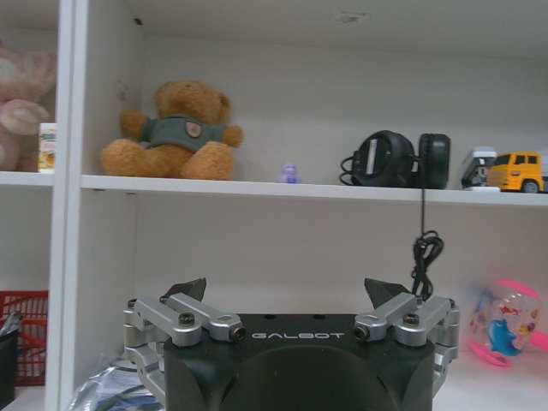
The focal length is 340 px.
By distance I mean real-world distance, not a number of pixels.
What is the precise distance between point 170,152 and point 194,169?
89 mm

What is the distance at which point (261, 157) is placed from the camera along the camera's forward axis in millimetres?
733

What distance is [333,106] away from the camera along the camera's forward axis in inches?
29.16

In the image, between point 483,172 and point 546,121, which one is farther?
point 546,121

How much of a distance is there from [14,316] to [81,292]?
126mm

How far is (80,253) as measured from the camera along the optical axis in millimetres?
487

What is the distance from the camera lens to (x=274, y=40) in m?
0.717

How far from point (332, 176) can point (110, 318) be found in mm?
522

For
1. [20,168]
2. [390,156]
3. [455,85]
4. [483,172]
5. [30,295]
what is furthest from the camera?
[455,85]

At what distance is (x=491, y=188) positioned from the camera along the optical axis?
56.2 cm

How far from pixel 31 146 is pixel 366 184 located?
2.166 ft

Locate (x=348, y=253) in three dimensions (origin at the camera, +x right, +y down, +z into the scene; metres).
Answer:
(0.175, 0.099, 0.739)

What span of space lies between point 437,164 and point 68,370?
0.632 meters

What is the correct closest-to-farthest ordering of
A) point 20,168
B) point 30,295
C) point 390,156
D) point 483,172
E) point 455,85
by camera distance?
1. point 390,156
2. point 483,172
3. point 20,168
4. point 30,295
5. point 455,85

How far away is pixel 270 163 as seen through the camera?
0.734m

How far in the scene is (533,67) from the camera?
764 millimetres

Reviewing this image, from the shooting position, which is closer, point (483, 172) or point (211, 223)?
point (483, 172)

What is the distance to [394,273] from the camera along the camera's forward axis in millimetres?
745

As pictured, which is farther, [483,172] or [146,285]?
[146,285]

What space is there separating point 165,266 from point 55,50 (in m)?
0.515

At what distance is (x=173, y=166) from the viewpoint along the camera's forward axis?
23.05 inches

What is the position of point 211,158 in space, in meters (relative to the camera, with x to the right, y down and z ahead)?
(-0.091, -0.077, 0.521)

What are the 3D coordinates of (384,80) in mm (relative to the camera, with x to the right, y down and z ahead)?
(256, -287, 745)
